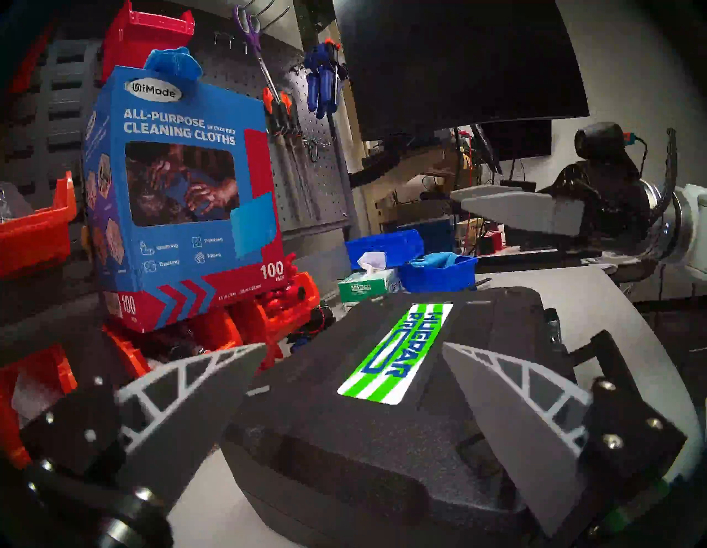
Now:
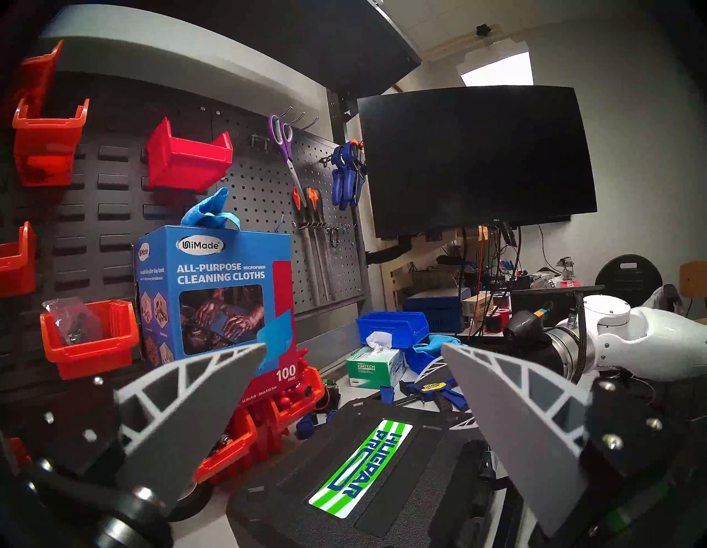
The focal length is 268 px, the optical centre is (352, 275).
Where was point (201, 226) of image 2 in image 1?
[155, 70]
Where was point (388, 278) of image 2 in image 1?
[372, 209]
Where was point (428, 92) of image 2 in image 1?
out of view
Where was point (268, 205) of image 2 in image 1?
hidden
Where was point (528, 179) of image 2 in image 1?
[520, 77]
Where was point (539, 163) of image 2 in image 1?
[529, 62]
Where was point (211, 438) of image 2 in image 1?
on the gripper
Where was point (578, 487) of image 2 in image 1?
on the gripper
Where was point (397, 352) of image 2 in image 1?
[392, 271]
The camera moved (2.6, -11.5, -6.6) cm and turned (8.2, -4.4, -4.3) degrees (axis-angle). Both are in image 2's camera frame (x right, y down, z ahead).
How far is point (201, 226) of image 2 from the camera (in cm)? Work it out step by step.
In image 1: (155, 70)
Lens distortion: too large to triangulate
Depth by eye ≈ 31.4 cm
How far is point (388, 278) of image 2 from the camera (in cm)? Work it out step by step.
In image 1: (372, 209)
Lens distortion: small
Without the rotation = (372, 209) rotated by (-8.2, 4.4, 4.3) degrees = (396, 251)
Disparity in y = 251 - 278 = -27 px
Pixels from centre = 251 - 275 = -24 px
Depth = (focal length * move down - pixels from centre * move ahead) / disparity = (268 * (-11.5) - (-24) * (-6.6)) / (-27) = (-3082 - 158.4) / (-27) = -3240.4 / (-27) = 120.0 cm
